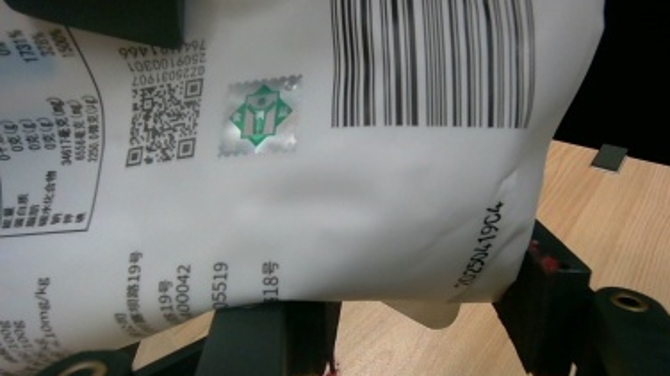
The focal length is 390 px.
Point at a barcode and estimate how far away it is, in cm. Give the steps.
Position in the image: (433, 57)
Endpoints: (334, 64), (533, 64)
Size in the image = 533 - 334 = 199 px
Real size ~ 2.7 cm
Distance from the camera = focal length * real size / size in the image = 390 * 2.7 / 199 = 5.3 cm
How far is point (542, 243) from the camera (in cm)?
7.7
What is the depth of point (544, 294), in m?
0.067
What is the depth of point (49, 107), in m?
0.060
